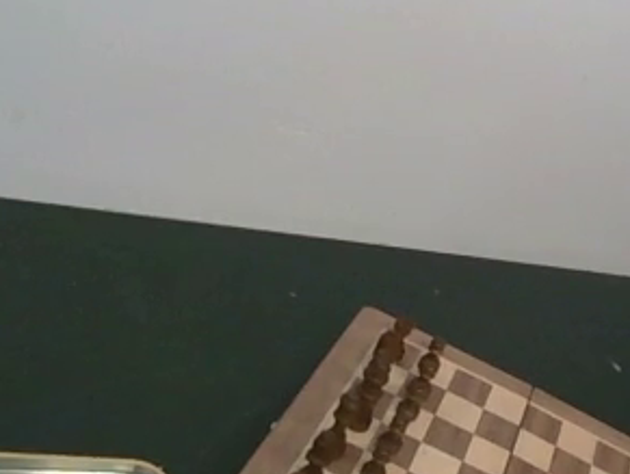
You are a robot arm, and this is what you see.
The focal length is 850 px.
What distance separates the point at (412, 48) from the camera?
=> 70.8cm
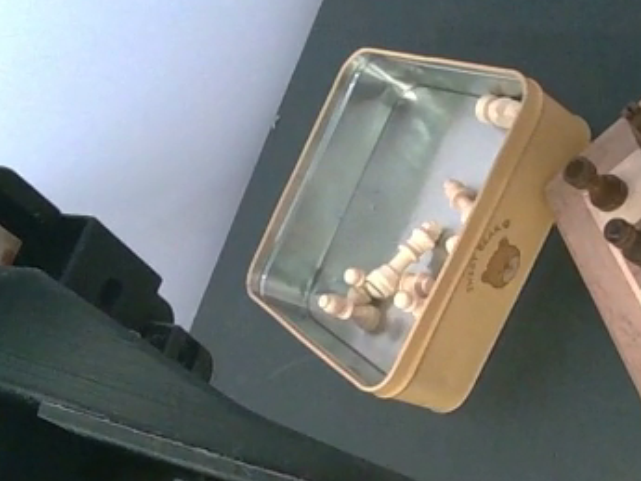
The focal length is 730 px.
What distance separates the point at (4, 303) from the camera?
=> 11.7cm
